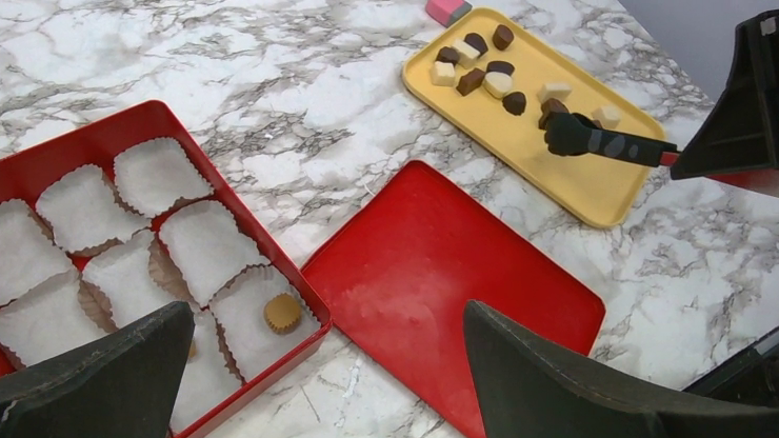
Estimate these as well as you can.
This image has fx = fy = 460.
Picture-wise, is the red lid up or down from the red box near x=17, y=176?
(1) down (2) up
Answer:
1
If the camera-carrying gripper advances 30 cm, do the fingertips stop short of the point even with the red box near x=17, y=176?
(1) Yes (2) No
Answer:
2
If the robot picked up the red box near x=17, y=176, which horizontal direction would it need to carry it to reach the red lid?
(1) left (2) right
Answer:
2
